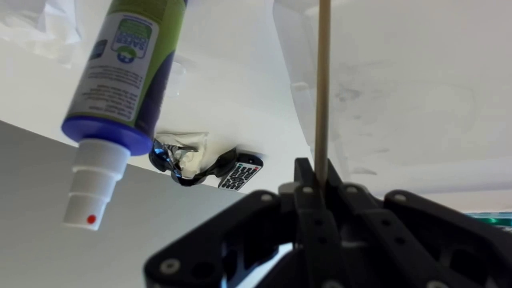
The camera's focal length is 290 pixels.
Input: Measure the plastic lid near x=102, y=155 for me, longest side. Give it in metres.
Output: about 0.048 metres
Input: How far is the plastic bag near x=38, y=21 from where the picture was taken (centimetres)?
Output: about 21.8 centimetres
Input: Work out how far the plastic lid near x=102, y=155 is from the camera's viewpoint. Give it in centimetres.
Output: about 16.6 centimetres
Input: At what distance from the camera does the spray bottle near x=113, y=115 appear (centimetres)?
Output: about 16.4 centimetres
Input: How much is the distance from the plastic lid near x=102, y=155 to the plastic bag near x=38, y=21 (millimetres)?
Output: about 134 millimetres
